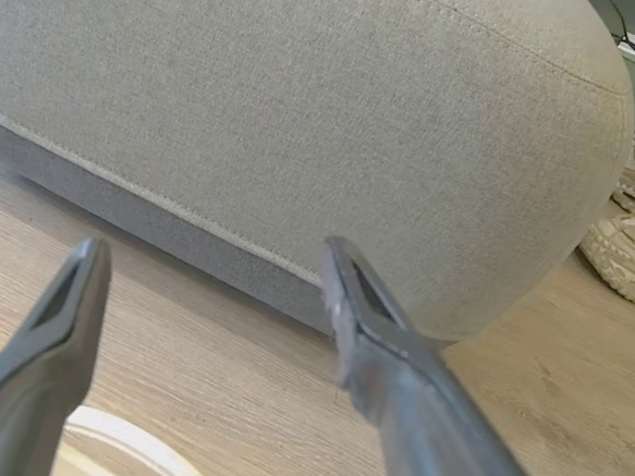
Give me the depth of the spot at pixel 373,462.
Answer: ~492 mm
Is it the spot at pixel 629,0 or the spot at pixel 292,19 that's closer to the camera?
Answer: The spot at pixel 292,19
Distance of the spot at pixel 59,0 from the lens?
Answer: ~335 mm
